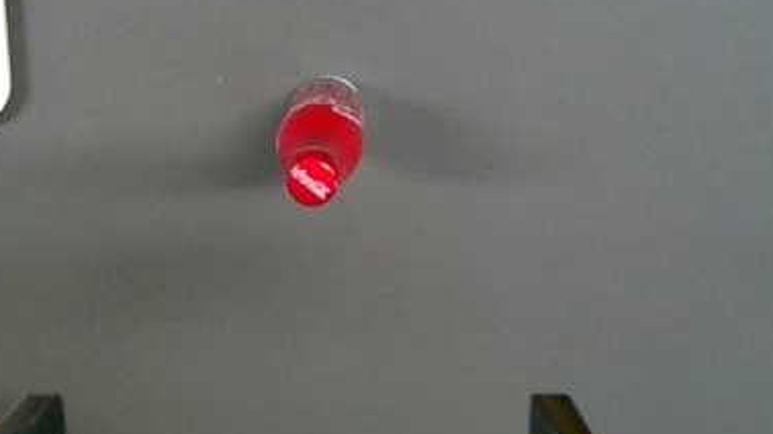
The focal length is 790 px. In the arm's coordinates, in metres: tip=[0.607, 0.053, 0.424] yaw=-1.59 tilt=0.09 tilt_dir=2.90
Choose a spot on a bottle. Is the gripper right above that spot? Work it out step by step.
Bottle: pixel (322, 132)
Spot straight below the gripper: (334, 111)
Error right in the picture ≈ -0.007 m
Error up in the picture ≈ -0.006 m
Picture right, in the arm's axes = (cos(yaw), sin(yaw)) = (cos(-1.59), sin(-1.59)) = (-0.019, -1.000)
Picture up, in the arm's axes = (-sin(yaw), cos(yaw)) = (1.000, -0.019)
Move = error right × picture right + error up × picture up = -0.007 × (-0.019, -1.000) + (-0.006) × (1.000, -0.019) = (-0.006, 0.007) m
Target = tip + move = (0.607, 0.053) + (-0.006, 0.007) = (0.601, 0.060) m
Length of the move = √((-0.006)² + 0.007²) = 0.009 m
Lined up (within 0.02 m)? 0.009 < 0.02, so yes
